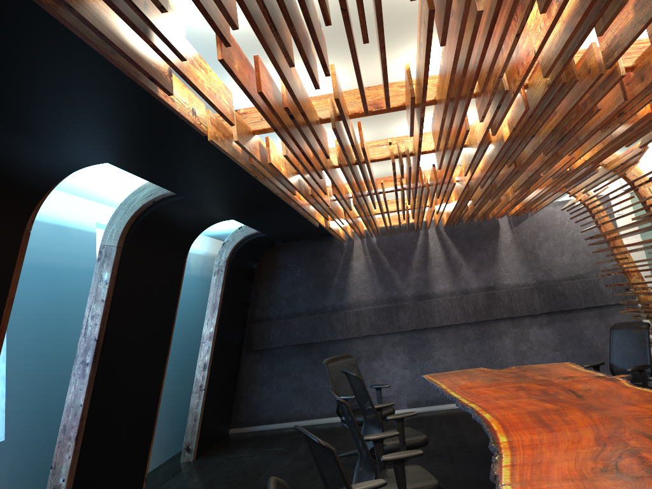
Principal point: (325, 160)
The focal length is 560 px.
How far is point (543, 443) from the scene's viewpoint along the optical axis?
11.7 feet

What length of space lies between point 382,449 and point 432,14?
358 centimetres

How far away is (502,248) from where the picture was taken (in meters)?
9.57

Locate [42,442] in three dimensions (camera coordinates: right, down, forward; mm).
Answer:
(-2837, 2822, 5586)

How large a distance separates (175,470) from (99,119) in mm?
6155

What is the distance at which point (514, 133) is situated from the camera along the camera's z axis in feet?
14.3

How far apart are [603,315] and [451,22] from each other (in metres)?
8.23

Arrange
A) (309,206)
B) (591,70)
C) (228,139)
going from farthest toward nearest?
(309,206) > (228,139) > (591,70)

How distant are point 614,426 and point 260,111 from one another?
3.15 meters

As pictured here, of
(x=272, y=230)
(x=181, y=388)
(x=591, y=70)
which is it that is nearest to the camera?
(x=591, y=70)

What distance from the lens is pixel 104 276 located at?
5.25 m

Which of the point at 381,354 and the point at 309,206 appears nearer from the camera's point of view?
the point at 309,206

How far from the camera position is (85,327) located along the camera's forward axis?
5162mm

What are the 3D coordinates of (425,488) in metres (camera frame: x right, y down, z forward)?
(0.68, 2.24, 3.81)

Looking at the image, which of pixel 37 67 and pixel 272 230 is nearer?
pixel 37 67

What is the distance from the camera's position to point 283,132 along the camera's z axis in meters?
3.60

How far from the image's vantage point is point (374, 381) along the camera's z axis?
9.35 m

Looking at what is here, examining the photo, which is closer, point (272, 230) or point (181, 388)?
point (272, 230)

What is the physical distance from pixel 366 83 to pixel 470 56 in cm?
193

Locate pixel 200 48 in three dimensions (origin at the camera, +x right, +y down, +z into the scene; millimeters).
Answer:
(-818, -732, 3650)

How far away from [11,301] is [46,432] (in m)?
2.53

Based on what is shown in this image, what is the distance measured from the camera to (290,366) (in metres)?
9.59

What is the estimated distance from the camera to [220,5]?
6.53 ft
